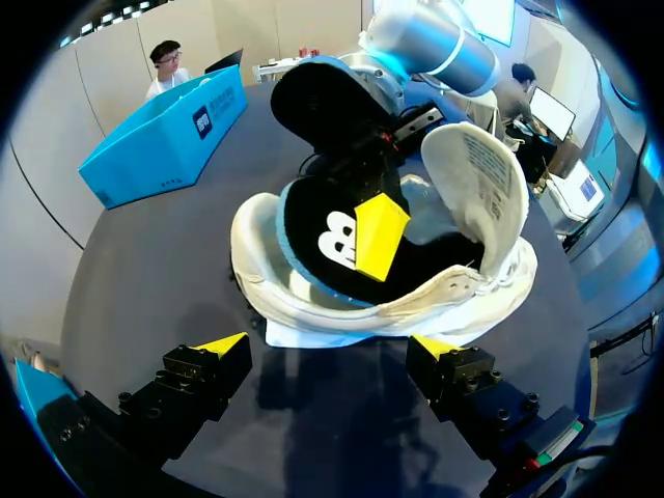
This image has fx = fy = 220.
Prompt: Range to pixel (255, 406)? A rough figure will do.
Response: 15 cm

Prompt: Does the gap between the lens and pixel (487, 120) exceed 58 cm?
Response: yes

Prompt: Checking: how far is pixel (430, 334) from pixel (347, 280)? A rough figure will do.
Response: 9 cm

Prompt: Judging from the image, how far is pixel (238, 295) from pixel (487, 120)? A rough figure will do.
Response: 193 cm

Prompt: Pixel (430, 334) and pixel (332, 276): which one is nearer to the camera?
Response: pixel (332, 276)

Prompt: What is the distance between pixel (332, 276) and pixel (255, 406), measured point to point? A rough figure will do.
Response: 15 cm

